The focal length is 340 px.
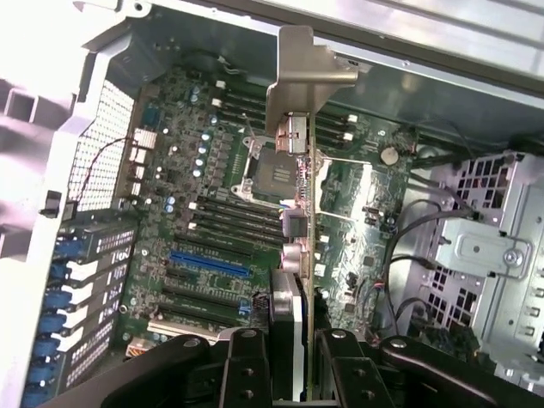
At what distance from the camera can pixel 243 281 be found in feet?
1.259

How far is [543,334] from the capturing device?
1.041ft

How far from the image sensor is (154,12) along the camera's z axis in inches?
9.46

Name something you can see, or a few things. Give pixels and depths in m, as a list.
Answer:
- motherboard [204, 214]: 0.379 m
- case wall [23, 111]: 0.356 m
- gpu [296, 137]: 0.133 m

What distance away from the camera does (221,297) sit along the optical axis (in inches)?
15.09

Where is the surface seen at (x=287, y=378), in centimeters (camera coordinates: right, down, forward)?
(0.6, 6.2, 11.9)

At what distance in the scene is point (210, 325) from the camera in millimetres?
382

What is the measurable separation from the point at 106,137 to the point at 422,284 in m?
0.379

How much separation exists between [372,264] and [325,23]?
0.849ft

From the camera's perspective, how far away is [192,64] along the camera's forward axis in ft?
1.172

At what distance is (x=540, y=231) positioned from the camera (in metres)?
0.312

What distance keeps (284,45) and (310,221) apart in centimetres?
6.4

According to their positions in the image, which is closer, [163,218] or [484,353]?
[484,353]

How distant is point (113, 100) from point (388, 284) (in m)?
0.336

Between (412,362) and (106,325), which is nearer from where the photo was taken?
(412,362)

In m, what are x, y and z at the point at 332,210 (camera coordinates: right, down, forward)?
(0.068, 0.007, 0.384)

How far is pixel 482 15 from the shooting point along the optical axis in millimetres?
409

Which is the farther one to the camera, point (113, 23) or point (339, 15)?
point (339, 15)
